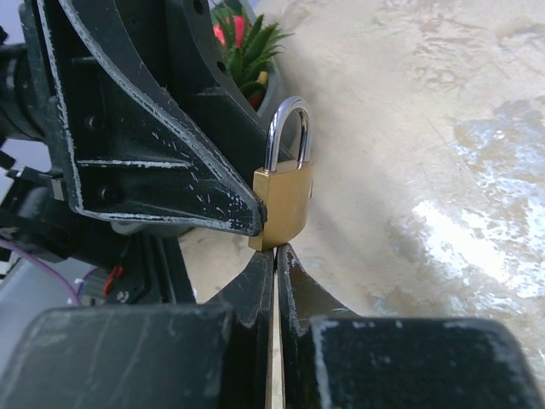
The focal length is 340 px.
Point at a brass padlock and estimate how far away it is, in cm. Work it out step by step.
Location: (283, 183)
Opposite edges: (278, 245), (288, 98)
Apparent size = sqrt((288 - 278)**2 + (245 - 98)**2) = 147 px
Real size ~ 5.6 cm
Distance = focal length * real size / apparent size = 340 * 5.6 / 147 = 13.0 cm
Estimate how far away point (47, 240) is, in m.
0.352
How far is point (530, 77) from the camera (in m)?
0.220
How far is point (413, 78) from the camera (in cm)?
28.4
